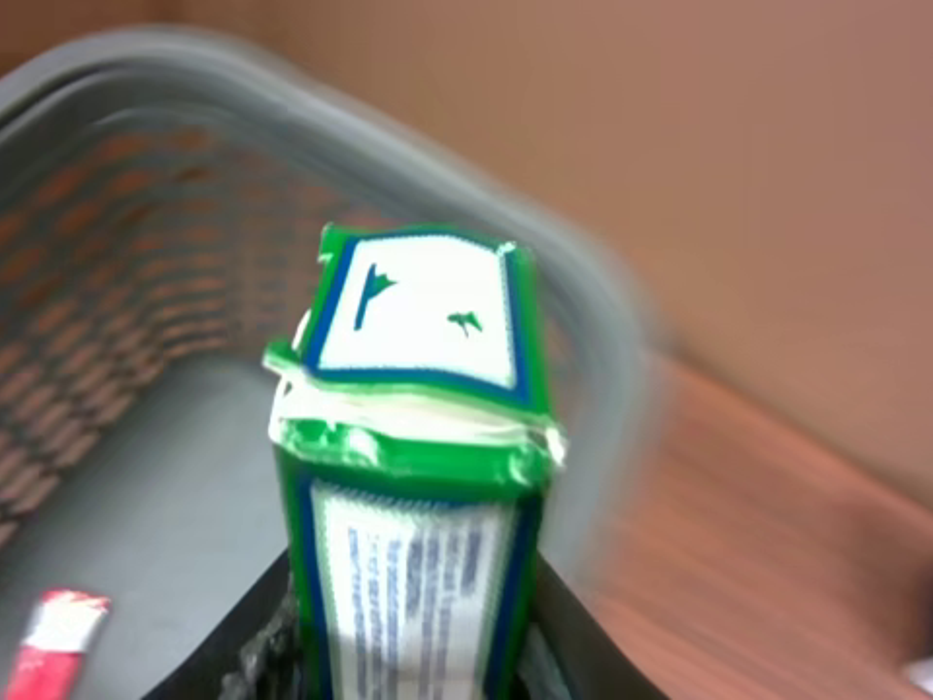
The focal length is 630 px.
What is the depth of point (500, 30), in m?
0.478
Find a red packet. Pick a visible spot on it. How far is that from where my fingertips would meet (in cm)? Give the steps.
Where the fingertips would meet: pixel (408, 575), depth ≈ 9.5 cm
Red packet: pixel (69, 615), depth ≈ 39.2 cm
Ahead = object depth − fingertip depth = 39.2 − 9.5 = 29.7 cm
Right of the fingertips ≈ -21.6 cm
Down from the fingertips ≈ 13.1 cm
Straight-line distance = √(ahead² + right² + down²) = √(29.7² + (-21.6)² + 13.1²) = 39.0 cm
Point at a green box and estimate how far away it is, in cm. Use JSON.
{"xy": [414, 428], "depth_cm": 6.0}
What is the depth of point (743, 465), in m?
0.584
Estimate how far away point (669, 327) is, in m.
0.603
